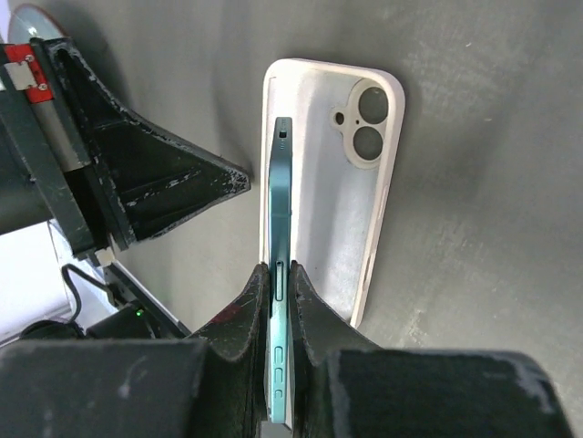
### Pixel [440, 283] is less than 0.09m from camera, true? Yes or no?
no

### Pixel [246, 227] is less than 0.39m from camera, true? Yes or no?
yes

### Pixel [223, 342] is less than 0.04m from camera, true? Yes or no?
no

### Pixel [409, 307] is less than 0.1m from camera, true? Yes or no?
no

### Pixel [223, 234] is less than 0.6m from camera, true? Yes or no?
yes

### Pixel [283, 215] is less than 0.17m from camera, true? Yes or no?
yes

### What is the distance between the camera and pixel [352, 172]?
0.184m

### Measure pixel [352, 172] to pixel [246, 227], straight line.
0.102m

